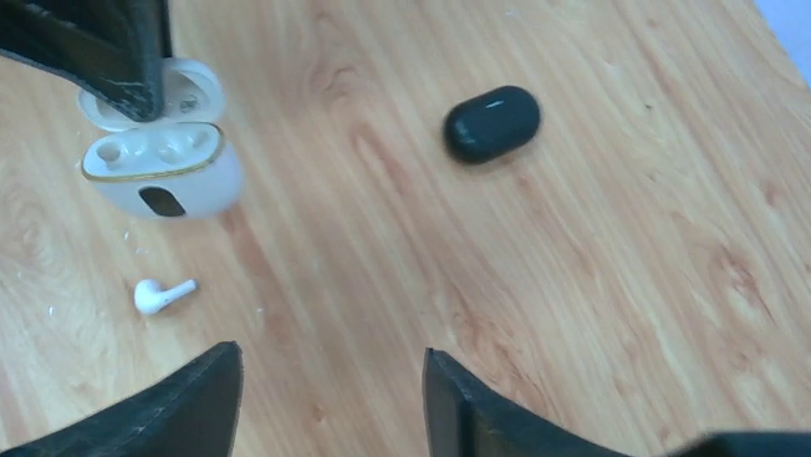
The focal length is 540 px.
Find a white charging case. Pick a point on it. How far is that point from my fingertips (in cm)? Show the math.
Where the fingertips would meet: at (330, 360), depth ≈ 14.9 cm
White charging case: at (164, 168), depth ≈ 17.6 cm
Forward = object depth - fingertip depth = 17.6 - 14.9 = 2.7 cm
Right of the fingertips ≈ -5.6 cm
Down from the fingertips ≈ -6.0 cm
Straight-line distance = √(forward² + right² + down²) = √(2.7² + (-5.6)² + (-6.0)²) = 8.6 cm
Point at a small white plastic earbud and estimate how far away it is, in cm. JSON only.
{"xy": [153, 298], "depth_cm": 27.1}
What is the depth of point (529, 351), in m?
0.32
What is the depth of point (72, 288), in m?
0.28
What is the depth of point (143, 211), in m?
0.19
